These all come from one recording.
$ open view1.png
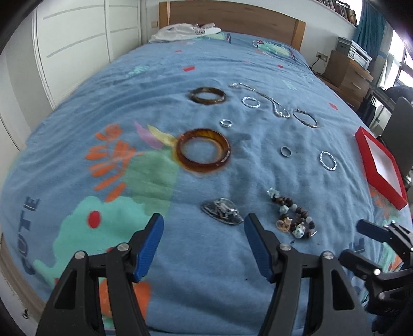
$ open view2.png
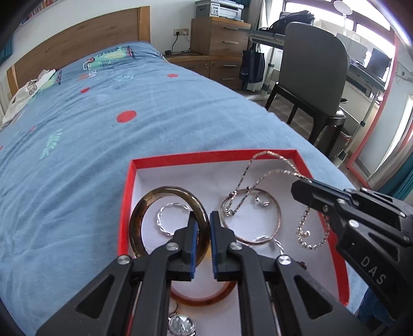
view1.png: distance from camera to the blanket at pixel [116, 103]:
11 in
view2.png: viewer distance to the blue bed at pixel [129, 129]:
10 in
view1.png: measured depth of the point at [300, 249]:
6 in
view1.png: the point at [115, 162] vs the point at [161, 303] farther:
The point at [115, 162]
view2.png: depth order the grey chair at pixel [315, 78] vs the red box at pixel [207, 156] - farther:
The grey chair
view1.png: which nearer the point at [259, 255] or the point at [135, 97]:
The point at [259, 255]
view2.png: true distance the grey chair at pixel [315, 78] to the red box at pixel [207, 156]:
31 in
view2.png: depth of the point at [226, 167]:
7 in
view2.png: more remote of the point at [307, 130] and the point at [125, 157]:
The point at [307, 130]
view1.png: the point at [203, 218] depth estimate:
7 in
